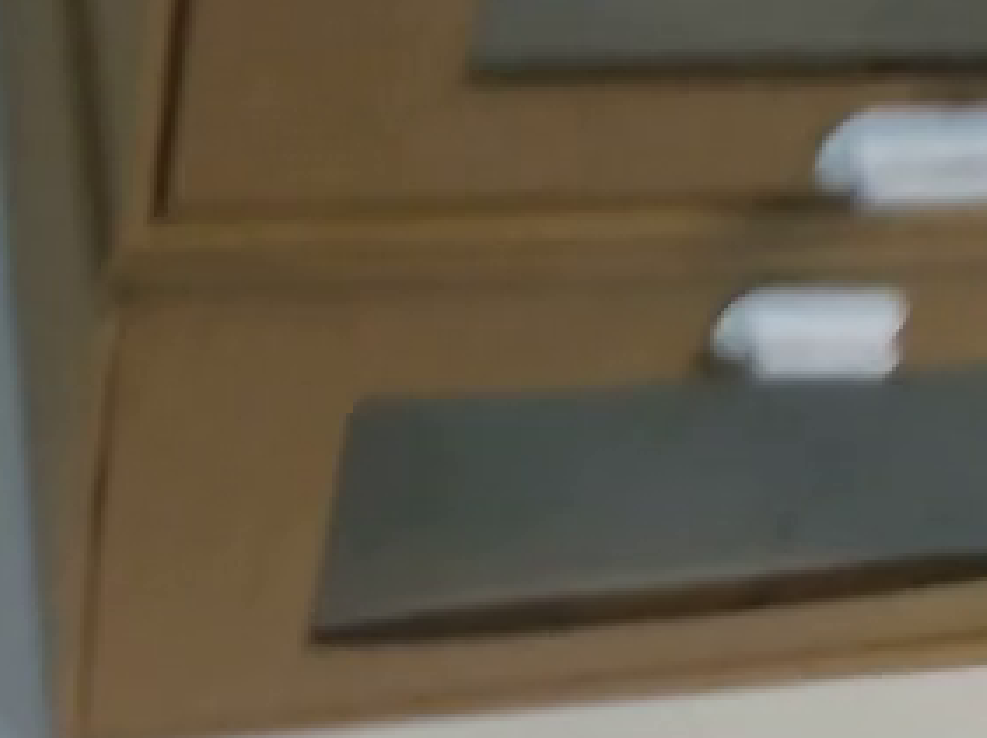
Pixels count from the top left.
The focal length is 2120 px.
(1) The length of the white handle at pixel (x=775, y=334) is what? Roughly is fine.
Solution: Around 4 cm.
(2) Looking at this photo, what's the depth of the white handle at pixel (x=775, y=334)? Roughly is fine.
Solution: Around 41 cm.
